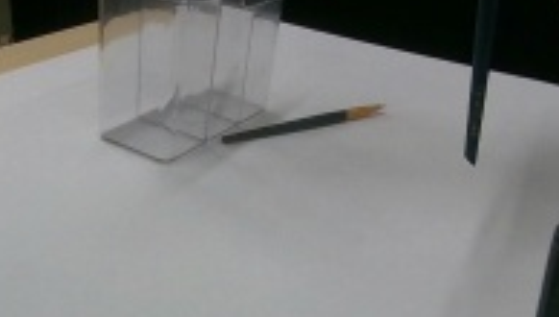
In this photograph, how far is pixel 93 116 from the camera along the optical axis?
427 millimetres

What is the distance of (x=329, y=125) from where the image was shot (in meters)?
0.47

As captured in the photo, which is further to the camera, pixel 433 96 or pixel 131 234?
pixel 433 96

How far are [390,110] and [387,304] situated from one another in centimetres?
24.2

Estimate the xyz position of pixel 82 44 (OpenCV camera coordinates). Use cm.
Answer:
(-20.1, -11.6, 62.3)

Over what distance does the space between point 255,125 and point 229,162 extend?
64mm

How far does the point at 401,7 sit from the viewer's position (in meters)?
1.06

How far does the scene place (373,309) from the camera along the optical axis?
289mm

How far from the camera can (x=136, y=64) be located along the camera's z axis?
36.6 centimetres

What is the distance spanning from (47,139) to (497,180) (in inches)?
11.40

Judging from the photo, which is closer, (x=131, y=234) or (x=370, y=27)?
(x=131, y=234)

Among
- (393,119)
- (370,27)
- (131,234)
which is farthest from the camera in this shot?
(370,27)

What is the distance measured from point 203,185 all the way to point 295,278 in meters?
0.09

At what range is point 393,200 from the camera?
38.3 cm

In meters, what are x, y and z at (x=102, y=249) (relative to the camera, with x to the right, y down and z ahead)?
(-0.087, 0.044, 0.295)

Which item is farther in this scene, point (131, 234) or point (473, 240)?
point (473, 240)

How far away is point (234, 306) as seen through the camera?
0.27 meters

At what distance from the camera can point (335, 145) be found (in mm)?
441

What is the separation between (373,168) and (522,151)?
12.4 cm

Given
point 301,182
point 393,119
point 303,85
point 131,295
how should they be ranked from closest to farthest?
point 131,295, point 301,182, point 393,119, point 303,85

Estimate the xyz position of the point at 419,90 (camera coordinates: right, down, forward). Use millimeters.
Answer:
(113, -56, 559)

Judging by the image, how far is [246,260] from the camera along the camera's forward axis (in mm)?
307

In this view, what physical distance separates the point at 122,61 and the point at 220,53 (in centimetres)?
6.1
